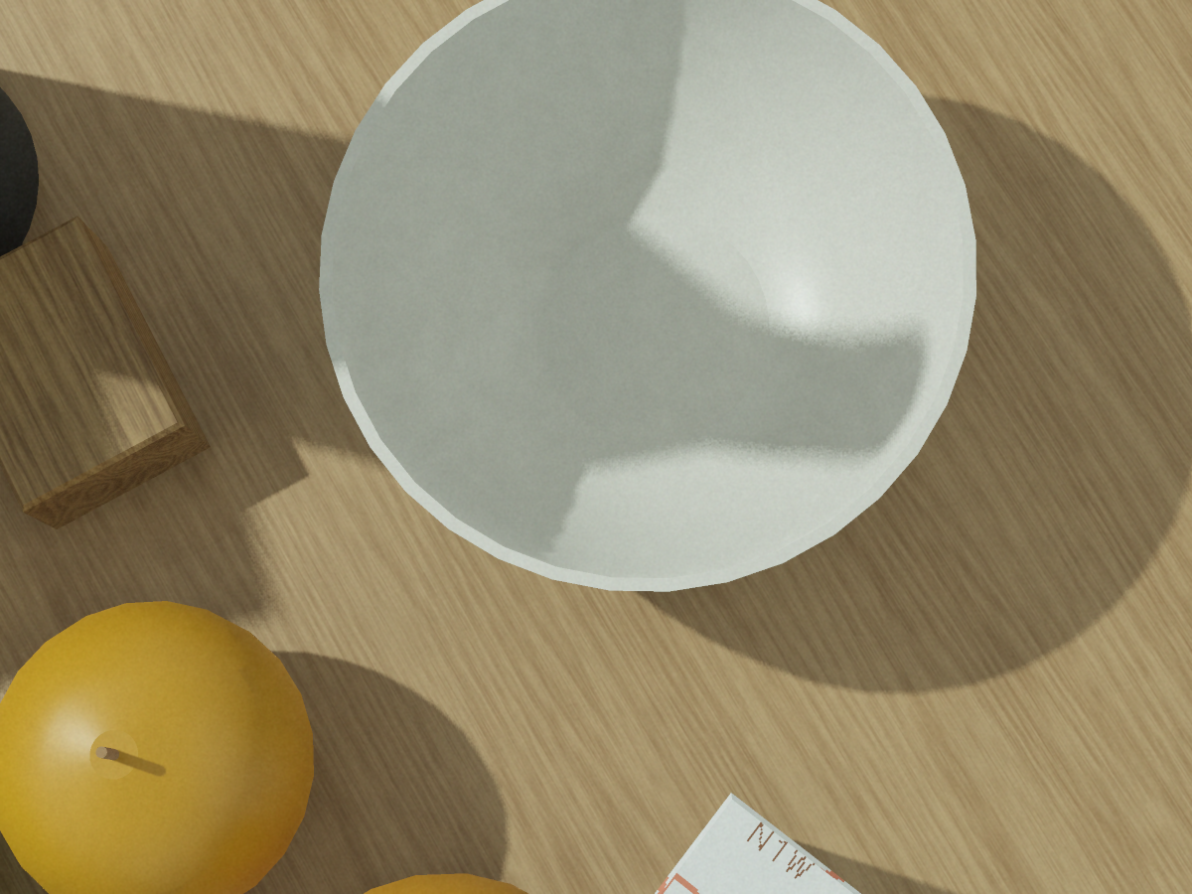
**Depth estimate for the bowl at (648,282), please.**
approx. 57.2 centimetres

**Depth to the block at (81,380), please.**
approx. 54.6 centimetres

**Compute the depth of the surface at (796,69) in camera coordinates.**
approx. 54.4 centimetres

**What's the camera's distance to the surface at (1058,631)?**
approx. 55.4 centimetres

